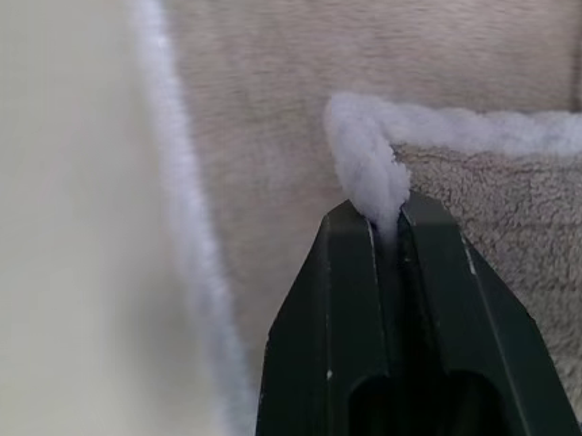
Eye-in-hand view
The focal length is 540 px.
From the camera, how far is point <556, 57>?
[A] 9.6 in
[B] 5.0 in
B
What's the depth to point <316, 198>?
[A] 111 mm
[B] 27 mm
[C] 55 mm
A
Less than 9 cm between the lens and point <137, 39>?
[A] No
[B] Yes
A
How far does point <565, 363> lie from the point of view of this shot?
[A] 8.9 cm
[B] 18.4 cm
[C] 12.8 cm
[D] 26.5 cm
A
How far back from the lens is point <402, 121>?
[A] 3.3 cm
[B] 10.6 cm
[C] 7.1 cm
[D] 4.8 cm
B
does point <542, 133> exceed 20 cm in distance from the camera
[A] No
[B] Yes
A
